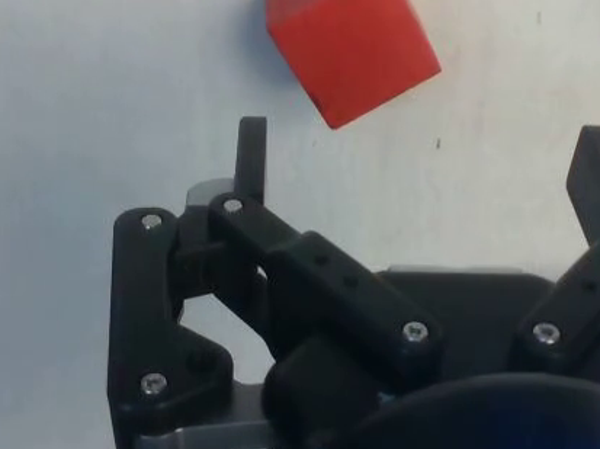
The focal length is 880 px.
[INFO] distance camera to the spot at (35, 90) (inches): 15.2
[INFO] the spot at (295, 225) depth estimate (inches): 16.9
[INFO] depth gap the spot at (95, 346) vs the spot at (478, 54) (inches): 3.1
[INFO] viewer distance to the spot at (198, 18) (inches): 14.6
